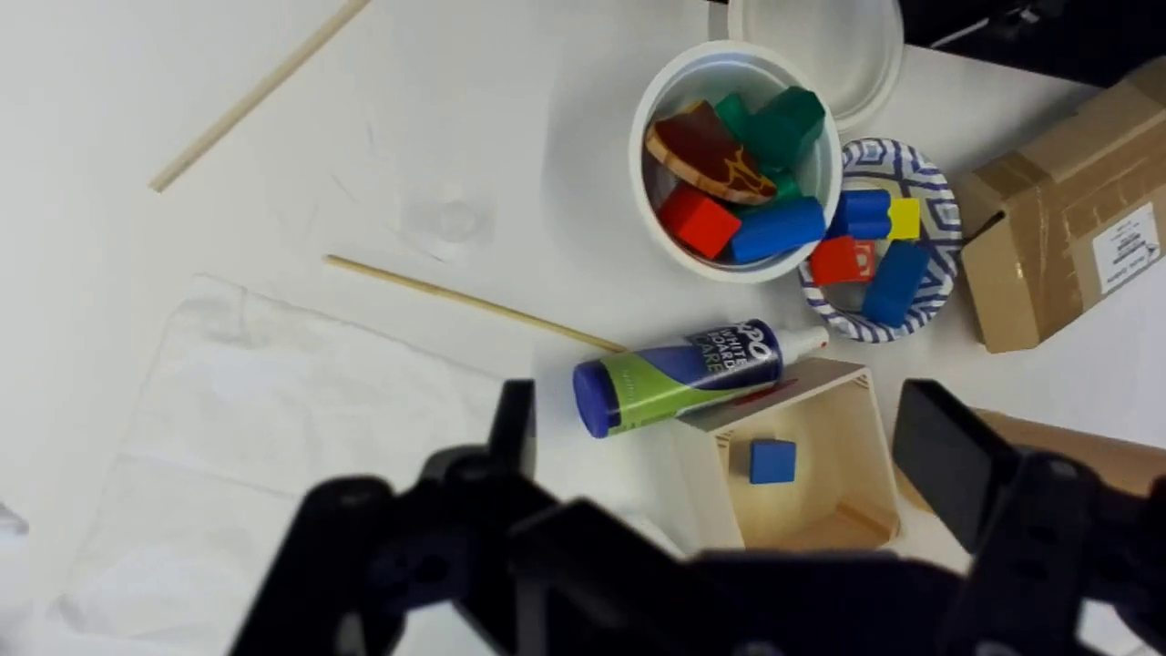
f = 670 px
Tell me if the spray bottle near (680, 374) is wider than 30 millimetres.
yes
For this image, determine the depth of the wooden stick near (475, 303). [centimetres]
Seen from the camera, the wooden stick near (475, 303) lies at a depth of 43.8 centimetres.
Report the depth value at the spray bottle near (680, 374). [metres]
From the viewpoint of this photo, the spray bottle near (680, 374) is 0.428 metres away.
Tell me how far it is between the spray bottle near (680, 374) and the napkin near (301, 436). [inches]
Between the spray bottle near (680, 374) and the napkin near (301, 436), the distance is 9.4 inches.
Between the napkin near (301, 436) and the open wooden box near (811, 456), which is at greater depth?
Between the napkin near (301, 436) and the open wooden box near (811, 456), the more distant from the lens is the open wooden box.
